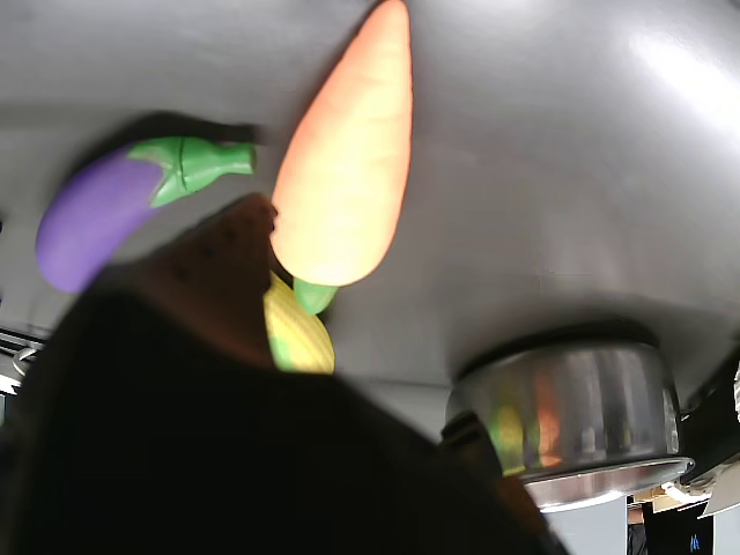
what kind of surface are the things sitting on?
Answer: they're on a smooth grey surface that looks a bit shiny.
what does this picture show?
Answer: it shows a toy carrot, a toy eggplant, a yellow toy vegetable and a shiny metal pot on a grey surface, with a dark gripper in front.
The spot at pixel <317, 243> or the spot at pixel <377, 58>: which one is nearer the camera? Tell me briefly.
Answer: The spot at pixel <377, 58> is closer.
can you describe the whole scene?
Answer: a few toy vegetables, including an orange carrot and a purple eggplant, lie on a smooth grey surface. a shiny metal pot sits to the lower right, and a dark, blurry gripper covers much of the lower left. some background clutter shows at the edges.
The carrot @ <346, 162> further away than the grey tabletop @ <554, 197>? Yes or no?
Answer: no
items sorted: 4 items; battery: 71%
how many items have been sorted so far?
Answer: 4 items have been sorted.
